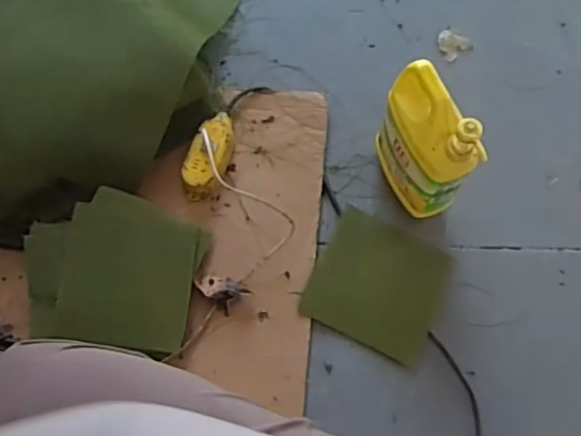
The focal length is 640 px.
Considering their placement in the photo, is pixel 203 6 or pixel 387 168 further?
pixel 203 6

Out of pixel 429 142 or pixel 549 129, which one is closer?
pixel 429 142

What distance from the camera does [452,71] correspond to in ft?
3.414

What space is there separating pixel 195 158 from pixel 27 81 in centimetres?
25.8

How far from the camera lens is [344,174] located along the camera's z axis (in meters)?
0.975

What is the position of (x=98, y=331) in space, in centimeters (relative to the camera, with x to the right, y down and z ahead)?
(-25.9, 15.4, 86.1)

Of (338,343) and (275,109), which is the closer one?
(338,343)

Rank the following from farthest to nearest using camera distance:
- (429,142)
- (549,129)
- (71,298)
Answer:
1. (549,129)
2. (71,298)
3. (429,142)

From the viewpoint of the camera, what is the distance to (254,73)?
103.9 centimetres

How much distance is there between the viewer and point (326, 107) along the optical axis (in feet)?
3.306

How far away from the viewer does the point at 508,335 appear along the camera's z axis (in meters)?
0.886

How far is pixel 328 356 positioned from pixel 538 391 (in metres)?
0.286

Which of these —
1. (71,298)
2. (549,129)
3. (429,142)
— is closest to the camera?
(429,142)

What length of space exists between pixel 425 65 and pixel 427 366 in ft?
1.310

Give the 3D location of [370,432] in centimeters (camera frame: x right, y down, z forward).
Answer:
(10.4, 28.1, 83.6)

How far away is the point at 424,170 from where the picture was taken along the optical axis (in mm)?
821

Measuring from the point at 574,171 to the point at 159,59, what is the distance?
651 mm

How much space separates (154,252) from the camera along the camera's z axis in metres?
0.911

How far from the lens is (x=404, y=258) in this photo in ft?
3.031

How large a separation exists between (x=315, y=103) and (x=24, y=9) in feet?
1.482

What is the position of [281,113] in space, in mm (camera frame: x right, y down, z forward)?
(-14, -165, 1007)

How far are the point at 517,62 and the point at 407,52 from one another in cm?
17.9

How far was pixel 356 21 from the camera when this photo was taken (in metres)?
1.076
